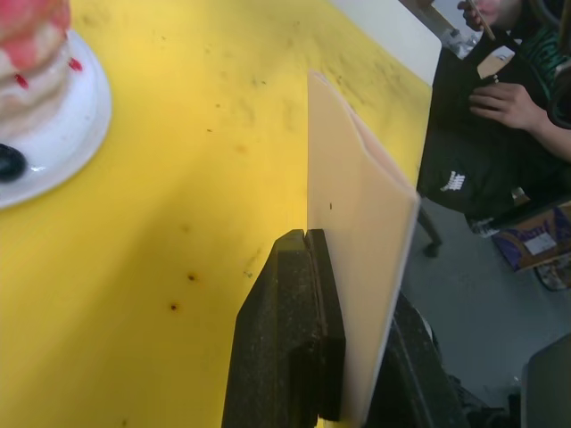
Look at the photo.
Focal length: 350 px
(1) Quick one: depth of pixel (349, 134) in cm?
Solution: I'd say 6.4 centimetres.
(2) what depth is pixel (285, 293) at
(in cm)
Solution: The camera is 6.4 centimetres from pixel (285, 293).
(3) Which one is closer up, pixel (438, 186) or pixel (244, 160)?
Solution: Pixel (244, 160) is closest.
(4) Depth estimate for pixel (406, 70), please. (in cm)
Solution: The camera is 37.6 centimetres from pixel (406, 70).
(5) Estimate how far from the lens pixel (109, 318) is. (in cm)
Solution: Around 12.4 centimetres.
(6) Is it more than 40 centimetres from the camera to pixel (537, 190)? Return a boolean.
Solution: true
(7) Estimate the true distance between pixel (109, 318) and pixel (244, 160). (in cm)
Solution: Best guess: 10.4 centimetres.
